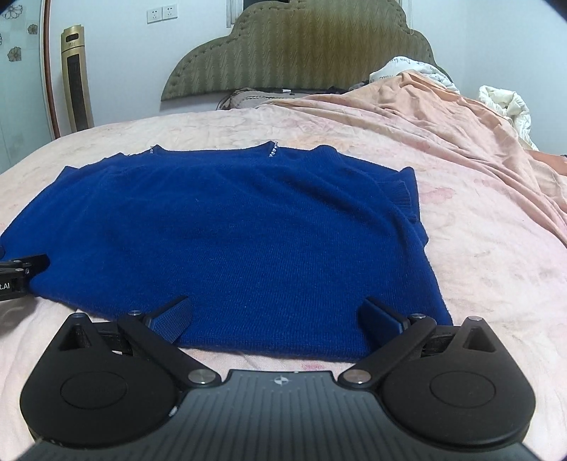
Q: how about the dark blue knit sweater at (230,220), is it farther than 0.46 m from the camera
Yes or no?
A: no
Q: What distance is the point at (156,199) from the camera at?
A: 0.21 m
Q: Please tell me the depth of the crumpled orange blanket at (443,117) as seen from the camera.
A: 0.51 m
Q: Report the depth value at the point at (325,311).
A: 0.14 m
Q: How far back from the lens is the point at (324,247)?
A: 0.18 m
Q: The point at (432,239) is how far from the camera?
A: 0.20 m
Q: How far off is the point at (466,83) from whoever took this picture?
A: 1.50 m
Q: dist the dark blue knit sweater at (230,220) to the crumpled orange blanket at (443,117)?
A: 0.60 m
